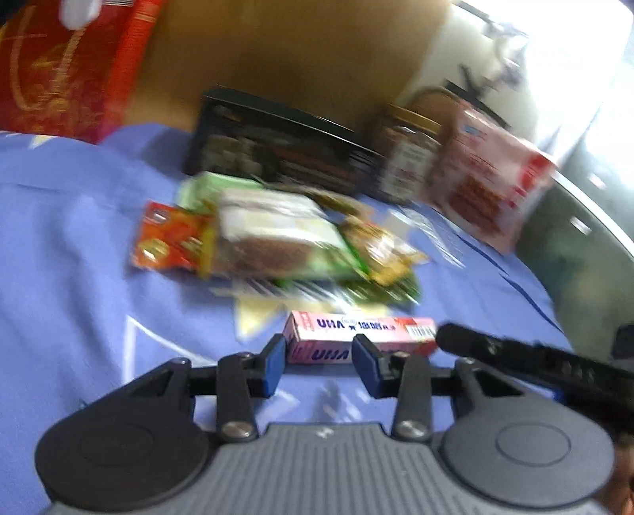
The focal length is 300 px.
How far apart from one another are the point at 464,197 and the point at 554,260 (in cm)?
31.1

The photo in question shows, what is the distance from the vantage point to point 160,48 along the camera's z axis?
0.900 ft

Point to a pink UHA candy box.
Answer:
(356, 327)

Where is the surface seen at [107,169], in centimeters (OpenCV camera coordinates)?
(-20.8, -9.9, 21.2)

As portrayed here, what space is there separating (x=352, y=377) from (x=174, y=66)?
44.4cm

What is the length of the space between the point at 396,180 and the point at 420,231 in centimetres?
9.6

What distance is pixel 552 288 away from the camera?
55.1 cm

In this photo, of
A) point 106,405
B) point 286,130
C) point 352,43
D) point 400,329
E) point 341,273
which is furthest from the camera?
point 352,43

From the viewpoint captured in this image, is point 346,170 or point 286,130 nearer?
point 286,130

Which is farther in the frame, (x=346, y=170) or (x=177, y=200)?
(x=346, y=170)

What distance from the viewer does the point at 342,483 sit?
0.140 ft

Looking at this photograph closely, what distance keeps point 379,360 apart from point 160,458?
0.087 m

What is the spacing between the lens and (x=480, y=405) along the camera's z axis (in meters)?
0.061

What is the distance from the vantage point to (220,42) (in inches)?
11.77

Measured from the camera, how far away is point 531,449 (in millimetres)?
42

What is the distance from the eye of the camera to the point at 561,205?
0.518 meters

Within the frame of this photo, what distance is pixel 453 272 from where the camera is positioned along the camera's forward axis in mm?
347

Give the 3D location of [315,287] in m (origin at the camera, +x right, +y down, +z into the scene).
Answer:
(-0.007, 0.011, 0.224)
